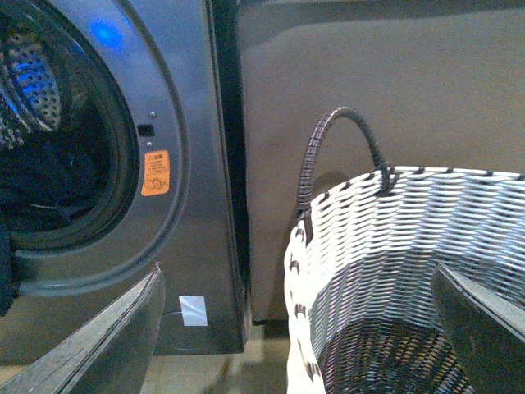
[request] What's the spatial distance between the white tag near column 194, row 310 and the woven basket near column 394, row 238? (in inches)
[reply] Approximately 12.7 in.
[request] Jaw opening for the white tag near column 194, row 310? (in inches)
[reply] That'd be about 1.6 in.
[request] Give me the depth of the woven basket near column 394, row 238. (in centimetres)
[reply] That's 41.5 cm.
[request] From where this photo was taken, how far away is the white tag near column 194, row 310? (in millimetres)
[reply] Roughly 523 mm.
